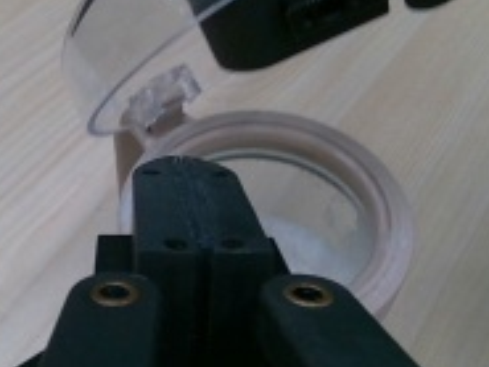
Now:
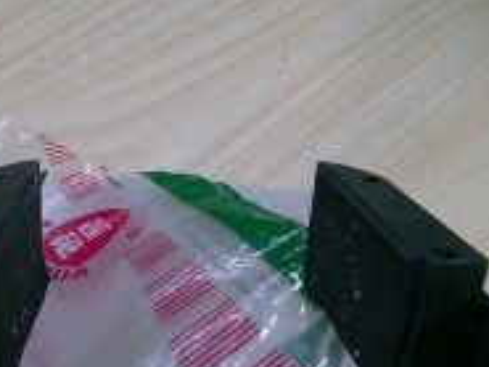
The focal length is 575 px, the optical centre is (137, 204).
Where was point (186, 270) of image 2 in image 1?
out of view
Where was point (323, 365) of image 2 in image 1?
out of view
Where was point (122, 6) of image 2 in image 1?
out of view
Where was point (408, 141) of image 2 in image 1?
out of view
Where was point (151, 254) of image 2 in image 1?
out of view
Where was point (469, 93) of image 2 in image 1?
out of view
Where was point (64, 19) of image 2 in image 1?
out of view
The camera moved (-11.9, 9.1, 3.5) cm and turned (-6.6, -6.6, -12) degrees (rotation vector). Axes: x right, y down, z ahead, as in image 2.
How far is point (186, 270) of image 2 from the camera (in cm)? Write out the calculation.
In image 1: out of view, so can't triangulate
Estimated depth ≈ 11.5 cm
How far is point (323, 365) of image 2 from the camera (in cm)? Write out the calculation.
In image 1: out of view, so can't triangulate
Estimated depth ≈ 9.6 cm
